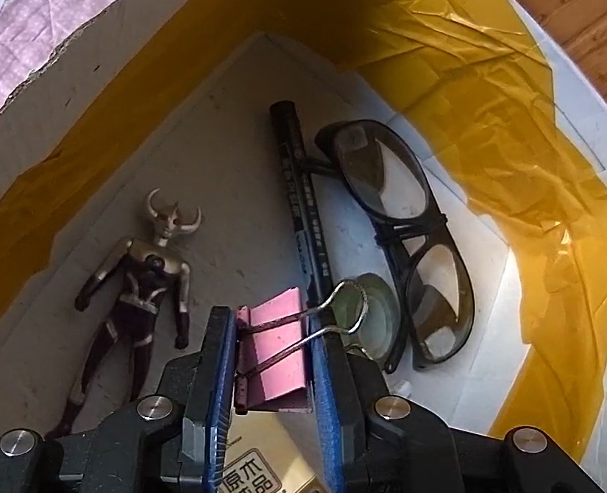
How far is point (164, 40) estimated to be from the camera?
4.88 inches

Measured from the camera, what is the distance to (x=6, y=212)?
0.317 ft

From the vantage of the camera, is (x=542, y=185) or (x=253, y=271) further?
(x=542, y=185)

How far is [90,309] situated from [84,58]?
118mm

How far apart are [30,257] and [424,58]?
19.4cm

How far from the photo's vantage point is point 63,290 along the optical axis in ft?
0.554

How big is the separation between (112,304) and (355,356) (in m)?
0.116

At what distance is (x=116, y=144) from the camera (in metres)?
0.148

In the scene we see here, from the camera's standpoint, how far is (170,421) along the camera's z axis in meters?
0.078

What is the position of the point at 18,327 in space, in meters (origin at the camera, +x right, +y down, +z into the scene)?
(-0.114, 0.036, 0.156)

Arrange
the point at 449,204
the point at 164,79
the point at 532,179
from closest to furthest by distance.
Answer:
the point at 164,79
the point at 532,179
the point at 449,204

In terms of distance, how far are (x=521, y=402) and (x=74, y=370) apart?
0.694 feet

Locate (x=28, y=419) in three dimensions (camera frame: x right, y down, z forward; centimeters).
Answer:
(-10.9, 7.4, 15.1)

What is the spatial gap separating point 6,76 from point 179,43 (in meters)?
0.109

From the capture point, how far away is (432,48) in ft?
0.649

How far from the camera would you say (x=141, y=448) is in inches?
2.74

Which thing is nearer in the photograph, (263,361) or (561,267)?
(263,361)

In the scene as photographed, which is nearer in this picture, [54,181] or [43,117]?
[43,117]

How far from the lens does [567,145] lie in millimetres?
202

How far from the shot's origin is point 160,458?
72mm

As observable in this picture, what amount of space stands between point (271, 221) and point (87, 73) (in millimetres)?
134

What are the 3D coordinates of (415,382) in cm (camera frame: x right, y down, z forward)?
(6.1, 7.4, 23.5)

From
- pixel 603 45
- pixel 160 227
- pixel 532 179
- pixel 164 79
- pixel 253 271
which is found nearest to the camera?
pixel 164 79
